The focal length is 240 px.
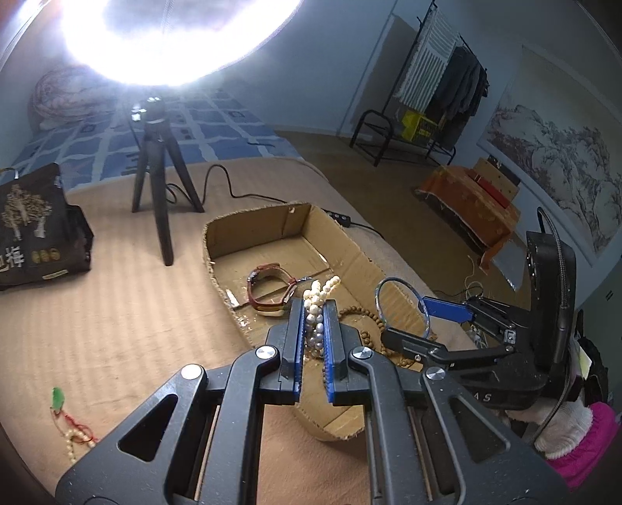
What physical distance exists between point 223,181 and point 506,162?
10.391 feet

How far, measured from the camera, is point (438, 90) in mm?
1574

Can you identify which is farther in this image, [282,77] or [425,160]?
[425,160]

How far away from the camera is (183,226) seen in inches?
12.53

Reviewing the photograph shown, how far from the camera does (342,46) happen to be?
51.74 inches

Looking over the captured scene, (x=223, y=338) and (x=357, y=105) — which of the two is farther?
(x=357, y=105)

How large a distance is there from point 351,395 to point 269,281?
231 mm

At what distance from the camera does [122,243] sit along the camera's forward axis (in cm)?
25.6

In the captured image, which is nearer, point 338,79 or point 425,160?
point 338,79

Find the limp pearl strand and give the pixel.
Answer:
(317,310)

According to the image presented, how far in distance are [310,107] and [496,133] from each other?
2.369 metres

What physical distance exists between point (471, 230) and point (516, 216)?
578mm

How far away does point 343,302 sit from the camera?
30.5 cm

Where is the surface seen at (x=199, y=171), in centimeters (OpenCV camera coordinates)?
(-22.5, -14.8, 42.5)

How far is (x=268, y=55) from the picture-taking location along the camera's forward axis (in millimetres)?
1168

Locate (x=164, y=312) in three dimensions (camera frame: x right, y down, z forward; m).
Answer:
(-0.163, 0.074, 0.221)

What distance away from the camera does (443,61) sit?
4.317 feet

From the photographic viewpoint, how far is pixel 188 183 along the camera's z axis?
301 mm
